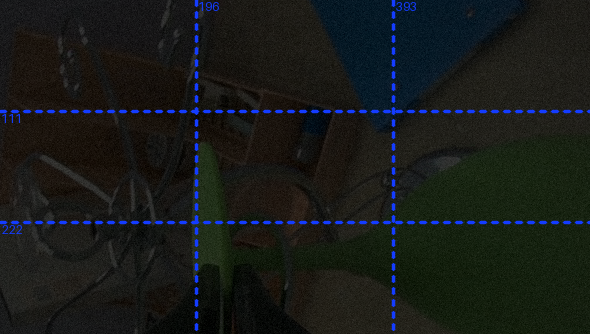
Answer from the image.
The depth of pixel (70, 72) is 61.7 cm.
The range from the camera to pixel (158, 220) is 24.7 cm.
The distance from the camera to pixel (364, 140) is 55.7 cm.
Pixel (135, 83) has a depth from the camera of 69.4 cm.
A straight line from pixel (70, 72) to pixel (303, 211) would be 33.7 cm long.
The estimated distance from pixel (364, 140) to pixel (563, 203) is 40.6 cm.
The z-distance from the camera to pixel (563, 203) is 15.2 cm.
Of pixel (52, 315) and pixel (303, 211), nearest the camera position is pixel (52, 315).
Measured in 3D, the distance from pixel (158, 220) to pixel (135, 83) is 49.3 cm.
